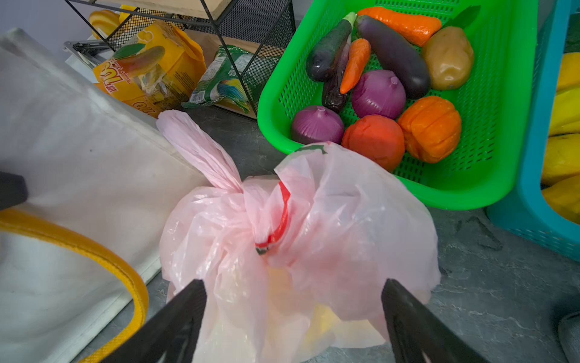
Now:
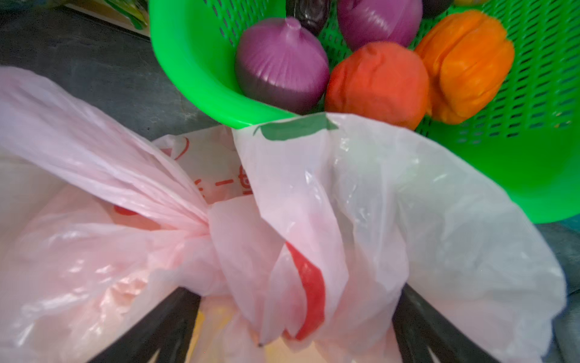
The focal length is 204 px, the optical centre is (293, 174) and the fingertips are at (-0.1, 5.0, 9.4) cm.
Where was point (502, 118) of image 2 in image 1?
[464, 158]
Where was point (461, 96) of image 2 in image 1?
[428, 143]
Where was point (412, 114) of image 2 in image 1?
[390, 153]
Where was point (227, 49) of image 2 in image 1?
[288, 121]
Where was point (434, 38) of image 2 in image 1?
[407, 112]
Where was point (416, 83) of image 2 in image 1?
[390, 136]
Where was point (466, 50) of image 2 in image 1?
[424, 117]
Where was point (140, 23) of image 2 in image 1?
[247, 110]
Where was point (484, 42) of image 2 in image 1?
[435, 113]
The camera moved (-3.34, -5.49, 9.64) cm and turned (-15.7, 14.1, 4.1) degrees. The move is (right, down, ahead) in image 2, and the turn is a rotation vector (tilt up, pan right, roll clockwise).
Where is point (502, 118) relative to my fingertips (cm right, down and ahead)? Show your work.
Match in image 1: (464, 158)
Lens distortion: small
Corrected for the turn = (464, 158) rotated by (15.7, -14.1, -4.1) degrees = (396, 96)
Parallax in x = 396 - 502 = -106 px
Pixels from centre = 396 - 293 = 103 px
Depth = (focal length * move right - pixels from centre * move ahead) / parallax = (204 * (-3.34) - 103 * 9.64) / (-106) = (-681.36 - 992.92) / (-106) = -1674.28 / (-106) = 15.8 cm
Right of the camera ≈ 16.3 cm
Down from the camera ≈ -4.1 cm
Offset = (right, down, depth) - fingertips = (16.3, -4.1, 15.8) - (-0.1, 5.0, 9.4) = (16.4, -9.1, 6.4) cm
Between the fingers? no
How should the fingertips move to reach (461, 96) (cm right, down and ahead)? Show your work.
Match in image 1: (428, 143)
Lens distortion: small
Corrected for the turn = (428, 143) rotated by (15.7, -14.1, -4.1) degrees = (368, 82)
Parallax in x = 368 - 461 = -93 px
Pixels from centre = 368 - 293 = 75 px
Depth = (focal length * move right - pixels from centre * move ahead) / parallax = (204 * (-3.34) - 75 * 9.64) / (-93) = (-681.36 - 723) / (-93) = -1404.36 / (-93) = 15.1 cm
Right of the camera ≈ 12.5 cm
Down from the camera ≈ -5.4 cm
Offset = (right, down, depth) - fingertips = (12.5, -5.4, 15.1) - (-0.1, 5.0, 9.4) = (12.6, -10.4, 5.7) cm
Between the fingers? no
